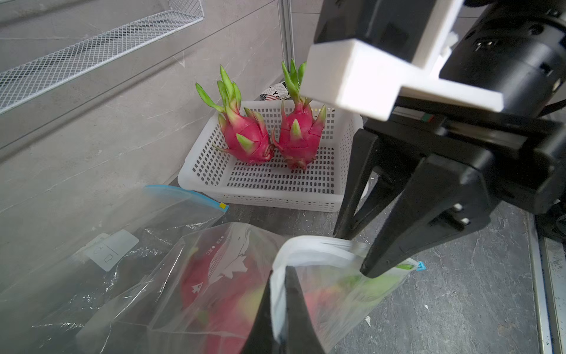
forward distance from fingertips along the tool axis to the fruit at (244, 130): 368mm.
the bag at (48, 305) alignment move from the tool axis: Left 333mm; down 201mm.
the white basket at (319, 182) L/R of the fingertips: Right.
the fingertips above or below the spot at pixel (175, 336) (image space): Above.
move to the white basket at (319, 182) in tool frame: Right 85mm; down 142mm; forward 330mm.
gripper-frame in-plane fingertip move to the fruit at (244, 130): Left 83mm; down 39mm.
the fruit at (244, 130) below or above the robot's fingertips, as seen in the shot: Above.
